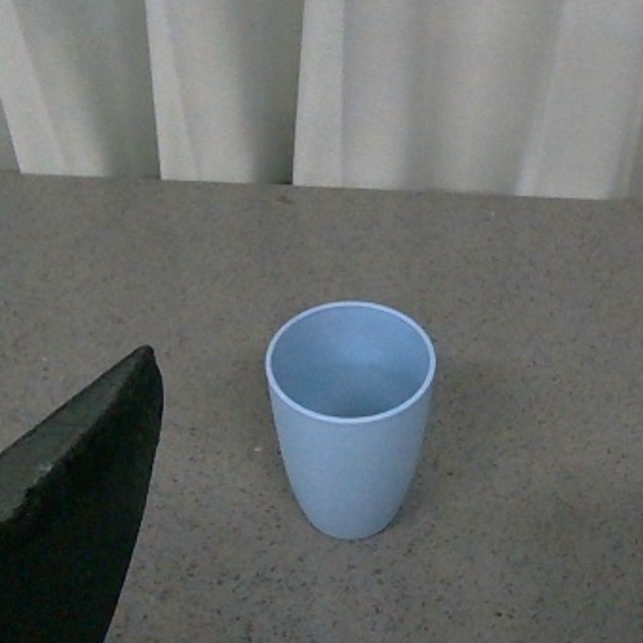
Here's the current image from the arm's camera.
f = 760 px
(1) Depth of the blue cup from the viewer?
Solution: 40 cm
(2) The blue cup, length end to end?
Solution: 12 cm
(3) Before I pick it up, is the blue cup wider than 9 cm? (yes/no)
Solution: no
